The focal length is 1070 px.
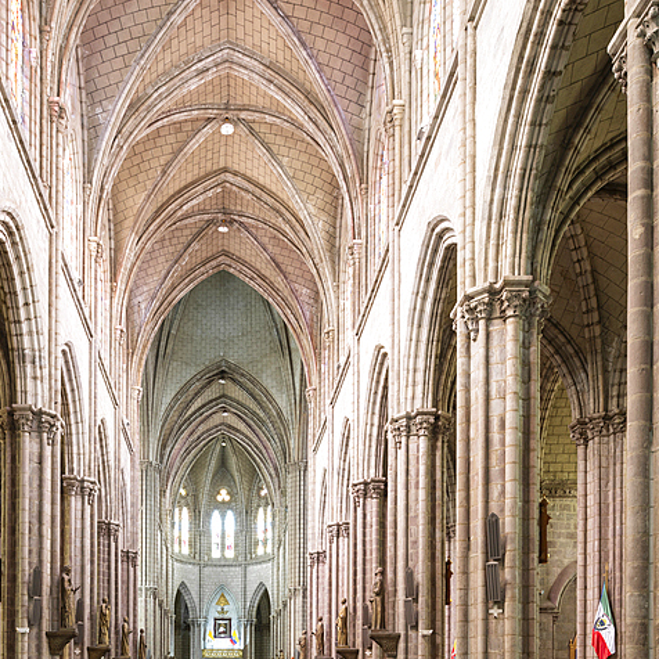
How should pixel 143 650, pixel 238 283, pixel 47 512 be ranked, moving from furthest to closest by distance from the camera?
1. pixel 238 283
2. pixel 143 650
3. pixel 47 512

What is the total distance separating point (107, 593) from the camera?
31.2 meters

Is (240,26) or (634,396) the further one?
(240,26)

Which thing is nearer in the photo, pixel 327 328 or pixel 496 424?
pixel 496 424

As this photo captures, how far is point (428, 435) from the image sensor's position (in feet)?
67.4

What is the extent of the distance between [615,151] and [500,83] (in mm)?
2650

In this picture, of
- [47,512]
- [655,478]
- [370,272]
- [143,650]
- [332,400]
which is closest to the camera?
[655,478]

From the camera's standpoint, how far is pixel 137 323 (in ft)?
128

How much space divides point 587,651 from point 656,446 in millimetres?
13392

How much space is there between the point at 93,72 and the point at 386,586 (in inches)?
559

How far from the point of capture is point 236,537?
62.0 metres

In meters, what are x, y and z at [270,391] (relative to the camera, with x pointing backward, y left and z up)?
(-48.80, 2.71, -2.85)

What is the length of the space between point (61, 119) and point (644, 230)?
16.8 meters

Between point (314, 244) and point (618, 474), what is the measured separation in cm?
1404

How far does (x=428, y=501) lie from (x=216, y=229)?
20.1m

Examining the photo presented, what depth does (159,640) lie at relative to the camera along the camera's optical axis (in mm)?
50499

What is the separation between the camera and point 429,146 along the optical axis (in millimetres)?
18952

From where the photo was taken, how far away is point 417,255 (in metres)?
19.7

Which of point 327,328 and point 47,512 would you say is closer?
point 47,512

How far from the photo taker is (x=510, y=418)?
46.4ft

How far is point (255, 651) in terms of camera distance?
61826 millimetres

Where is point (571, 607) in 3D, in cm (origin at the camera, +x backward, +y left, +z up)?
(-2830, -637, -736)

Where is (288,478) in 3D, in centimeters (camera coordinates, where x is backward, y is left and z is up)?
(-5053, 195, -711)
